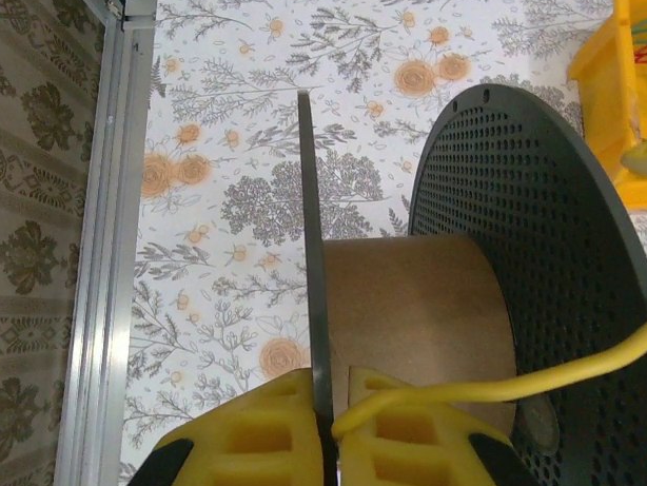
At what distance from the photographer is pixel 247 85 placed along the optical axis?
42.1 centimetres

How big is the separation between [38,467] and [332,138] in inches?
16.73

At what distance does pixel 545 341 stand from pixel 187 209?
13.96 inches

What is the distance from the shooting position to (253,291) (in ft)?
1.258

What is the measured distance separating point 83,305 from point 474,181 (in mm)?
422

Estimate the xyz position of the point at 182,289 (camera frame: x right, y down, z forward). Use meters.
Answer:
(-0.133, 0.044, 0.387)

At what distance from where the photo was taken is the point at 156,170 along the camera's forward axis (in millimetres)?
408

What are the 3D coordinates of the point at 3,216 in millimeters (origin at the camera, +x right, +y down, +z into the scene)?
(-276, -23, 350)

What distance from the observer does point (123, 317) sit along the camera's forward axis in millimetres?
389

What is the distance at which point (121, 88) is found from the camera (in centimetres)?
45.0

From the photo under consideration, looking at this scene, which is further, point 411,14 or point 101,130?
point 101,130

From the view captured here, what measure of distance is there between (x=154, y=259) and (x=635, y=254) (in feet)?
1.262

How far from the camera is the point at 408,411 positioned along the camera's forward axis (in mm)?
72

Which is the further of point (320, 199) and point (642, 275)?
point (320, 199)

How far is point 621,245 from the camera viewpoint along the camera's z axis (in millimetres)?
82

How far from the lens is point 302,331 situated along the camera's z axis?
0.375m

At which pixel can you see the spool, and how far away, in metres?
(414,303), 0.131 metres

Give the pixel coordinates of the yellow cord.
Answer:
(530, 385)

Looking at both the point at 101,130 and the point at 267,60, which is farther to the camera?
the point at 101,130
